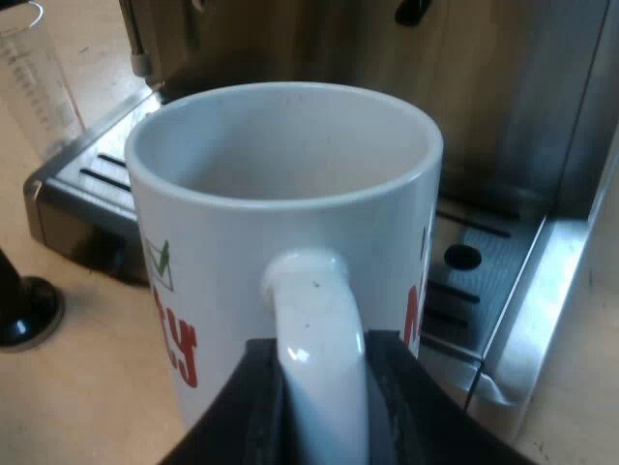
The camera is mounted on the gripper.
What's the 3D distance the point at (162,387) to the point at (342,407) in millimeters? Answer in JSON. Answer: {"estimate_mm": 259}
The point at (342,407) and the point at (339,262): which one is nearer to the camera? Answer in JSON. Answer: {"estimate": "point at (342,407)"}
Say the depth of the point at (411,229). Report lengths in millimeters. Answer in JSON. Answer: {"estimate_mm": 148}
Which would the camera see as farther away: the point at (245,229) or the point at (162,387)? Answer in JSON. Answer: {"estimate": "point at (162,387)"}
